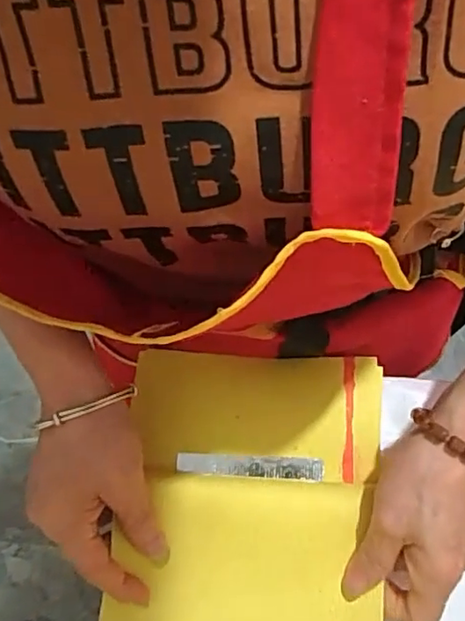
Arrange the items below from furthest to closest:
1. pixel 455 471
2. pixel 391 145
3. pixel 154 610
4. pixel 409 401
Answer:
pixel 409 401
pixel 154 610
pixel 455 471
pixel 391 145

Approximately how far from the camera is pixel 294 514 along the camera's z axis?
341mm

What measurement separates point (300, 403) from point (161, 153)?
227 mm

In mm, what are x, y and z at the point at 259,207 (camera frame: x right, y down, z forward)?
(10, -35, 196)

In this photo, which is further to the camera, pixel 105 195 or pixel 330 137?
pixel 105 195

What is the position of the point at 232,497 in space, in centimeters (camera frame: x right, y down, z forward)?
(0.1, 11.1, 34.7)

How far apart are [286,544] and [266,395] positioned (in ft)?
0.29

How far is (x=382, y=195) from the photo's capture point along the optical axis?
0.574ft

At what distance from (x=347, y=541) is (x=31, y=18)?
11.71 inches

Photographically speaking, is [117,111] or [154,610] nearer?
[117,111]

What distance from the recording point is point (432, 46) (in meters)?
0.15

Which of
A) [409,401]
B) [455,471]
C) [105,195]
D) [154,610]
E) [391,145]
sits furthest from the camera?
[409,401]

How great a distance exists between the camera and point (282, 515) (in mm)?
342

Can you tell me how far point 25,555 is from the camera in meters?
1.26

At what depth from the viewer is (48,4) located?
6.22 inches

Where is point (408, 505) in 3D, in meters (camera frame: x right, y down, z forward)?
(0.090, 0.098, 0.288)

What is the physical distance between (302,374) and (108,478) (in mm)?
134

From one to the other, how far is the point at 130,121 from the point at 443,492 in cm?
22.9

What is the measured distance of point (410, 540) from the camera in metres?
0.29

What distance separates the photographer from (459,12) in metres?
0.15

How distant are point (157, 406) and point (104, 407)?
57mm

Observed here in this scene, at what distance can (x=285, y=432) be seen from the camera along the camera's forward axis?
36.4 cm

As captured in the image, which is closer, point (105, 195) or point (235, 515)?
point (105, 195)
